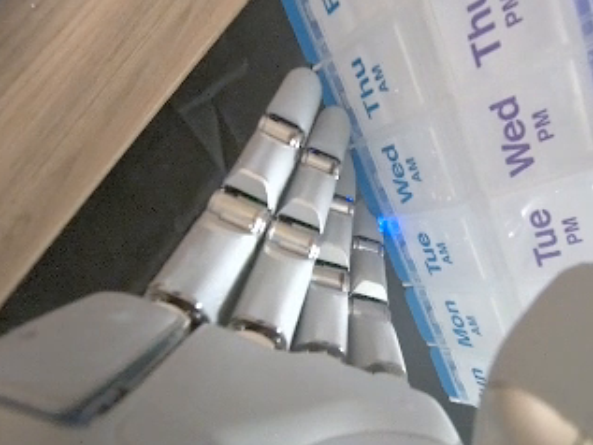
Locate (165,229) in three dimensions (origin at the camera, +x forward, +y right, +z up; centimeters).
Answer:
(52.7, -14.6, -0.9)

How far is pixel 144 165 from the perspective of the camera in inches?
20.42

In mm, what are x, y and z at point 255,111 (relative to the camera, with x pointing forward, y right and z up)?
(497, -41, 115)

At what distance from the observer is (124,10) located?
330mm

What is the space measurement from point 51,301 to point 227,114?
29.5cm

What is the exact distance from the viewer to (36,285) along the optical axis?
55.2cm

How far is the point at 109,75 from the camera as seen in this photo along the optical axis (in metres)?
0.374

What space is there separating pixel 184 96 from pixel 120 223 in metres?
0.155

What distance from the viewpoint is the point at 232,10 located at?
18.33 inches

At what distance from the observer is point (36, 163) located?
382 millimetres

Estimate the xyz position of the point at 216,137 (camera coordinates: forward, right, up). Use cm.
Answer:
(50.6, -8.5, 8.8)

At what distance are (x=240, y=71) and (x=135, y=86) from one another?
0.387 ft

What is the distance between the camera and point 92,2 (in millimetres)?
301

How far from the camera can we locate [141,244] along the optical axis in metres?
0.533

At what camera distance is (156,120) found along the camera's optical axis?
1.673 ft
